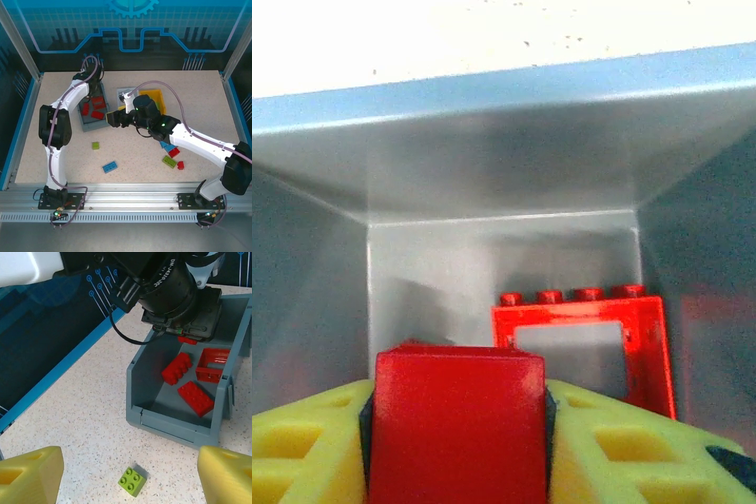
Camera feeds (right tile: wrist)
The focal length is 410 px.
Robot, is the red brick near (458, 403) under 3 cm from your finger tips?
Yes.
